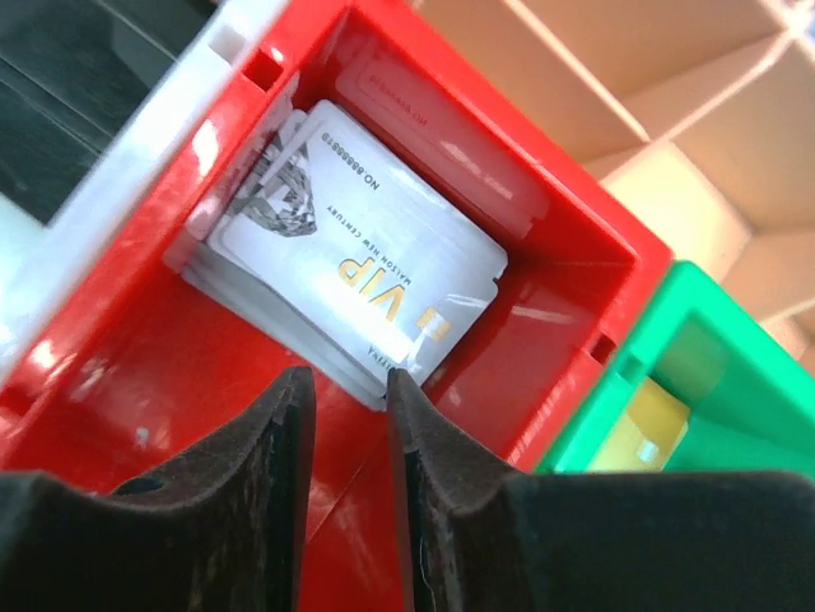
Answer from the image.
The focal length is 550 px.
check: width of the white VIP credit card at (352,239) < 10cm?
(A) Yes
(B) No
A
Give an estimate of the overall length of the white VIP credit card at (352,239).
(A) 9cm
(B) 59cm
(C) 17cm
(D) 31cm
A
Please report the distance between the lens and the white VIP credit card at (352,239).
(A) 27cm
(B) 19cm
B
